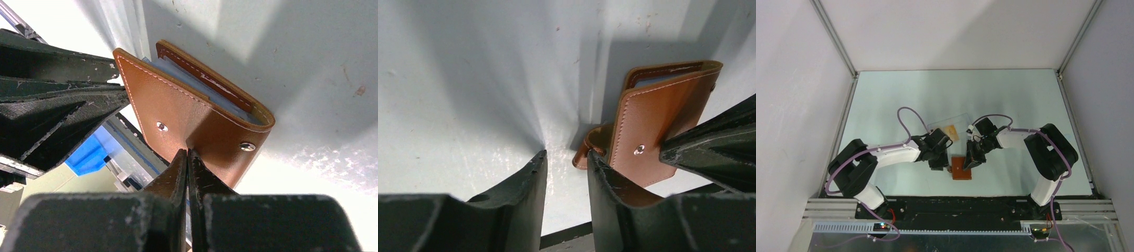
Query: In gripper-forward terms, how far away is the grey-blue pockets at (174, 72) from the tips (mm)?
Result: 10 millimeters
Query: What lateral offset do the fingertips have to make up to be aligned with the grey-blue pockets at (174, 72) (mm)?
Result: left 6 millimeters
